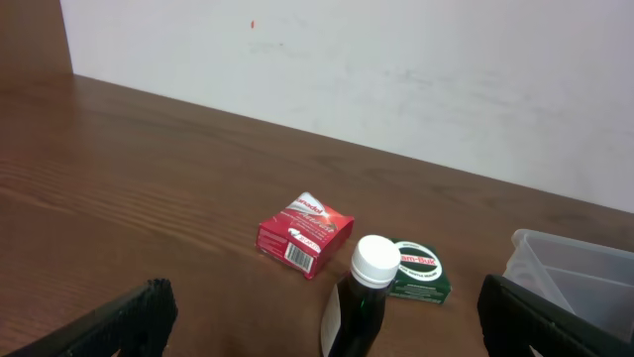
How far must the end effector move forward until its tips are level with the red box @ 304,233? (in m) 0.192 m.
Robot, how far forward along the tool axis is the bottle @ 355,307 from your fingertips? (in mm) The bottle @ 355,307 is 84 mm ahead.
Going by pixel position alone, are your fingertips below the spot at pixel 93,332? No.
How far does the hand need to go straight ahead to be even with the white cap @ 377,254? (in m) It's 0.092 m.
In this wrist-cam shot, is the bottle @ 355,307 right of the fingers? yes
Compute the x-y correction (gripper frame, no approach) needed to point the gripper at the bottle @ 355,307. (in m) The in-plane displacement from the gripper axis to the bottle @ 355,307 amounts to 0.024 m right and 0.099 m down.
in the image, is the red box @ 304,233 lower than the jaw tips No.
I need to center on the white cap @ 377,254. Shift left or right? Should be right.
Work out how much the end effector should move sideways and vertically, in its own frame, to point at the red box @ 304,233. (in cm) The alignment correction needed for the red box @ 304,233 in the gripper's frame is 1.5 cm left and 11.6 cm down.
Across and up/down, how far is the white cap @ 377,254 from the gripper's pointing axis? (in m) The gripper should go 0.037 m right and 0.060 m down.
